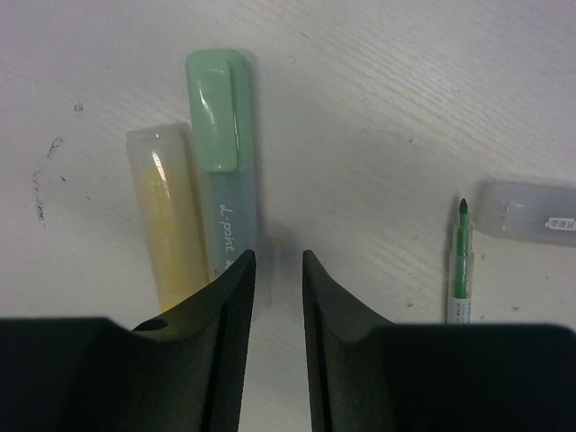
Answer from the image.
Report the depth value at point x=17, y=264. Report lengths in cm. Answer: 17.4cm
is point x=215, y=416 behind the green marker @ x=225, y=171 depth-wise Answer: no
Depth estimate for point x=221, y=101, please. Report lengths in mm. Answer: 131mm
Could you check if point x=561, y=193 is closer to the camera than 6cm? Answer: no
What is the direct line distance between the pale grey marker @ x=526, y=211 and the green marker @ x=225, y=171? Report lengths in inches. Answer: 4.8in
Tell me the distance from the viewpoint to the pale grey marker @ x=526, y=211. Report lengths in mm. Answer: 141mm
